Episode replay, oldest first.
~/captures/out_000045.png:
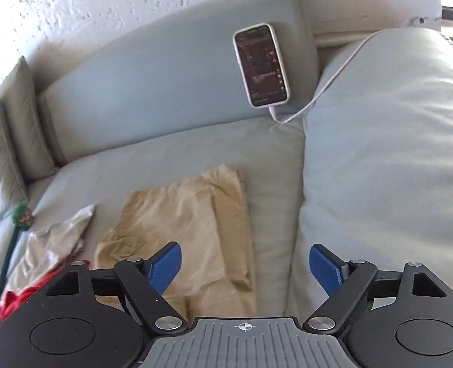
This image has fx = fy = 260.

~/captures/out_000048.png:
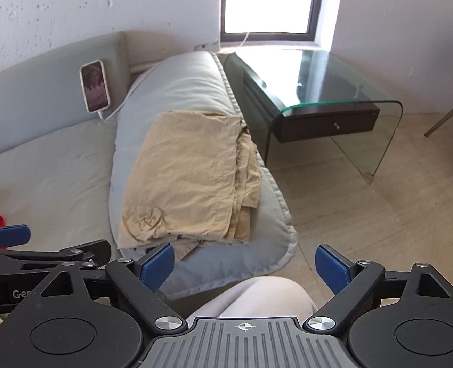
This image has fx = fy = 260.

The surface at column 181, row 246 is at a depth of 0.404 meters.
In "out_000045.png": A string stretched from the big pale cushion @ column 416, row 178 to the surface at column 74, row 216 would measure 0.667 meters.
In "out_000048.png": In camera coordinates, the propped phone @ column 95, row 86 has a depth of 0.731 meters.
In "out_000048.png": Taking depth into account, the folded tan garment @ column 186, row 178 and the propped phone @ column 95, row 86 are 0.559 meters apart.
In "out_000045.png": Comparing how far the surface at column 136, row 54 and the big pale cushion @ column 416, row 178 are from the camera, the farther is the surface at column 136, row 54.
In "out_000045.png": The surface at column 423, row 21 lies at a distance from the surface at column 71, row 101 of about 1.024 meters.
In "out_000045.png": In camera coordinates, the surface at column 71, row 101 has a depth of 0.697 meters.
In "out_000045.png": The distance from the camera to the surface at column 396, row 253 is 0.195 meters.
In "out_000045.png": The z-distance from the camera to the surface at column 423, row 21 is 0.398 meters.
